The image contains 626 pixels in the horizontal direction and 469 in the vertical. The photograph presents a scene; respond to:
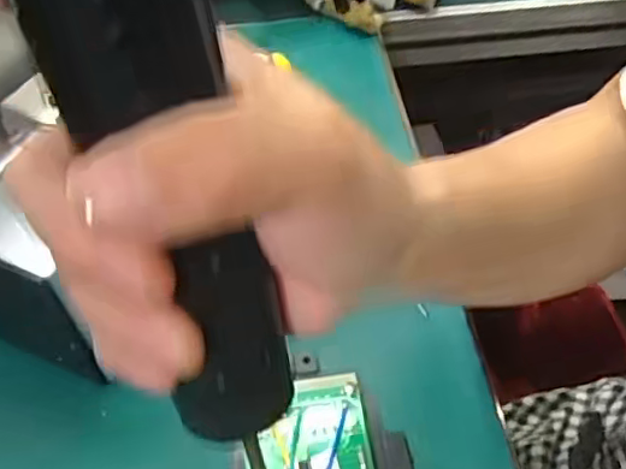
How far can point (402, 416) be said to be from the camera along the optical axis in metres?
0.280

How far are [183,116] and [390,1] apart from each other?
377 millimetres

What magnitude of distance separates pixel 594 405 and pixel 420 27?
28.7 cm

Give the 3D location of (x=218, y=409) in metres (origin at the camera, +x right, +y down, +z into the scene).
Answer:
(-0.027, 0.050, 0.193)

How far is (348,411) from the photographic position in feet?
0.902

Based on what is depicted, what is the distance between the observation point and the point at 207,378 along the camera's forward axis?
0.642 ft

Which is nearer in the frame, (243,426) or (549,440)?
(243,426)

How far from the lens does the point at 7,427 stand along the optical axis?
29.4cm

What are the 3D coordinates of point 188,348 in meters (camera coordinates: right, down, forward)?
(-0.027, 0.025, 0.151)

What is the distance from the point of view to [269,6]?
0.487m

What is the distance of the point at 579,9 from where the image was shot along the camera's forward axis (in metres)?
0.492

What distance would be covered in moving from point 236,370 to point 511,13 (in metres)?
0.388

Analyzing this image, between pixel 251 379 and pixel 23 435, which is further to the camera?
pixel 23 435

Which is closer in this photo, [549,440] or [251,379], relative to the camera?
[251,379]

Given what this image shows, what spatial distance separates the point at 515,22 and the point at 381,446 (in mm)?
346

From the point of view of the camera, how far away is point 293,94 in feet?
0.530

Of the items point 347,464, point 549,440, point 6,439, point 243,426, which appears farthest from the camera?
point 549,440

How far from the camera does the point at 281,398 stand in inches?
7.74

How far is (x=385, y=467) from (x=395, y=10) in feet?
1.074

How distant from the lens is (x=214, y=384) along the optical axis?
0.641 ft

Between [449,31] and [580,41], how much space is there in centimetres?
12.1

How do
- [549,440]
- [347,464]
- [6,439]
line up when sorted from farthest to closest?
[549,440] > [6,439] > [347,464]

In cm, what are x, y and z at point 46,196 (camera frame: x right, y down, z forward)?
(-5.6, -0.8, 14.9)
